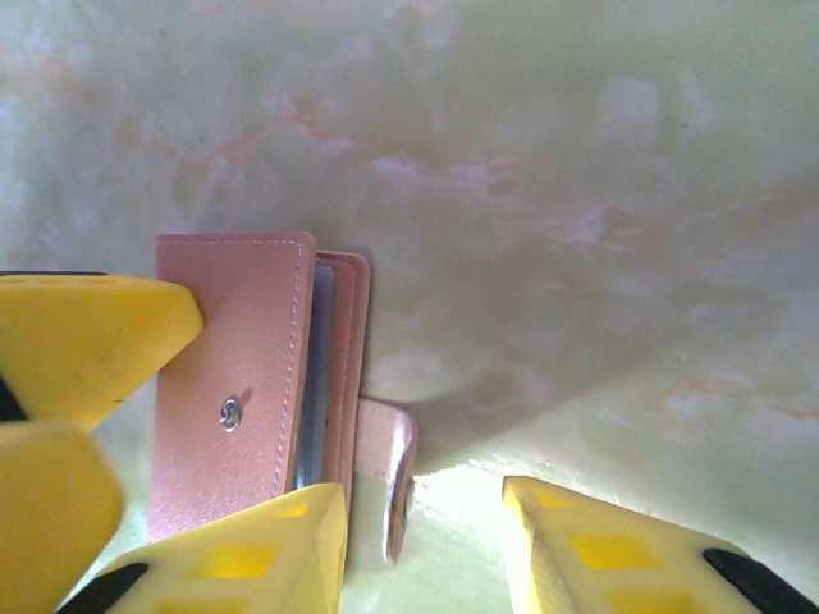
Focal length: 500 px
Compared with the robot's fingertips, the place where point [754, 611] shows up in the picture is lower.
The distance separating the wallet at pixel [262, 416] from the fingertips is 2.6 in.
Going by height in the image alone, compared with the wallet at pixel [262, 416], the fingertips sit lower.
